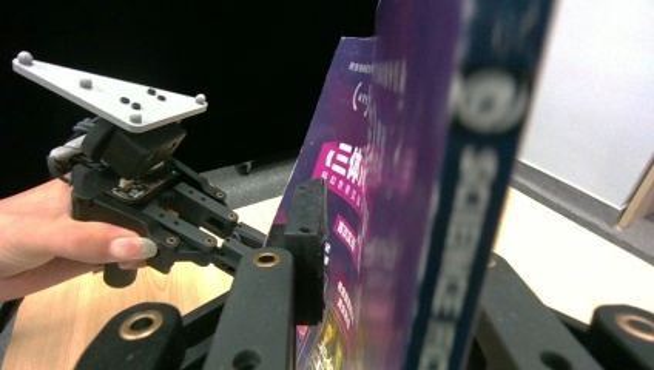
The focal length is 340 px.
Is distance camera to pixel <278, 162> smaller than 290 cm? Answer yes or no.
yes
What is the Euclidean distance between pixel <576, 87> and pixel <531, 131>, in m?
~0.252 m
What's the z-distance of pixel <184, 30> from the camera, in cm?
~106.4 cm
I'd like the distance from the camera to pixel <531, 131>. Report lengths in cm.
~147.3 cm
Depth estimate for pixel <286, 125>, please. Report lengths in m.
~1.483 m
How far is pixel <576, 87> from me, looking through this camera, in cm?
~126.7 cm
